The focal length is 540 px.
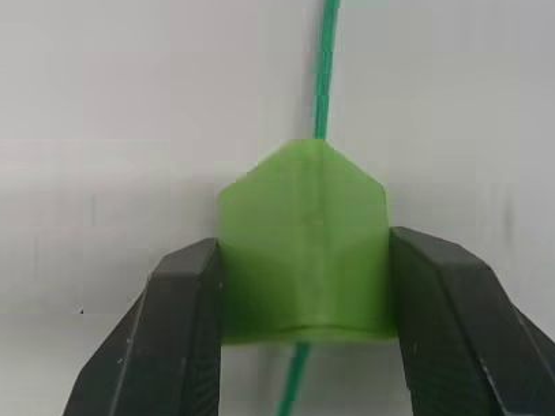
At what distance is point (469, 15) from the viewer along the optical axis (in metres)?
0.119

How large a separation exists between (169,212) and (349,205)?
0.041 meters

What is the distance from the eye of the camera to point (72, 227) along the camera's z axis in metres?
0.113

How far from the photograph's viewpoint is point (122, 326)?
0.227 ft

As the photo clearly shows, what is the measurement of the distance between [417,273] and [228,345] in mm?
36

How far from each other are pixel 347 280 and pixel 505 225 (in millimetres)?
46

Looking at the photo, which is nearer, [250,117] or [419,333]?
[419,333]

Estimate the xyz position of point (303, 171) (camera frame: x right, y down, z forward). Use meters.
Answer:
(0.004, -0.006, 0.088)

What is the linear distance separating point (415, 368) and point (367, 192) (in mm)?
30

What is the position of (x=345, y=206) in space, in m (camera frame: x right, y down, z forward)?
(0.011, 0.000, 0.089)

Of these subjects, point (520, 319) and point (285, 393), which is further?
point (285, 393)

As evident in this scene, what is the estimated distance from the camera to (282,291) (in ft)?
0.279

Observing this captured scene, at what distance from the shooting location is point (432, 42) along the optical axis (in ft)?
0.390

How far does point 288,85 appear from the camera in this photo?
11.6 centimetres

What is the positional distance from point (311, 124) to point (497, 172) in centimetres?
4.0

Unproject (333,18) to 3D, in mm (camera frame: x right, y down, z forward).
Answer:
(12, -40, 114)

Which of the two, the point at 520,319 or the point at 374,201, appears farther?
the point at 374,201

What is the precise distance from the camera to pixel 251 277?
3.55 inches

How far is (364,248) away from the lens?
0.295 feet

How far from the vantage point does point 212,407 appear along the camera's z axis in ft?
0.249
